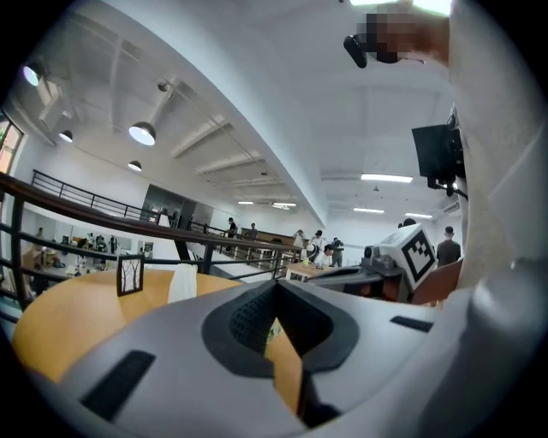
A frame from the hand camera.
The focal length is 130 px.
I wonder if the spot at 282,113 is further away from the camera than the spot at 193,286. Reply YES or NO.
YES
The spot at 333,132 is further than the spot at 273,139 by how much? In feet, please.
3.1
Could you estimate how far the spot at 290,149 is from the camera? In feet, please.
6.3
